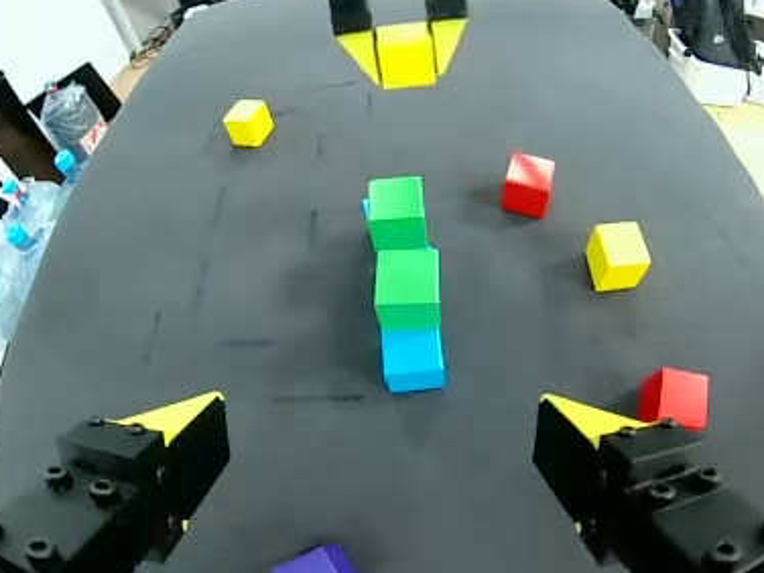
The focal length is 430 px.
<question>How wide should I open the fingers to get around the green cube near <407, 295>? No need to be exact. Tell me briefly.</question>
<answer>The green cube near <407, 295>: about 3 centimetres.</answer>
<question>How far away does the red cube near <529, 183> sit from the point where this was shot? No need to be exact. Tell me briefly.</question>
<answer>26 centimetres or so.</answer>
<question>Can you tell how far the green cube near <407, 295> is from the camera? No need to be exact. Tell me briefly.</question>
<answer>Around 19 centimetres.</answer>
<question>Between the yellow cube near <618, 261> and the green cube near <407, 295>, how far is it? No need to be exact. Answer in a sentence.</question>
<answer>They're about 13 centimetres apart.</answer>
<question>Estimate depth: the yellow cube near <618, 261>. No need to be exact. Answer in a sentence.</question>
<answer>It's about 22 centimetres away.</answer>
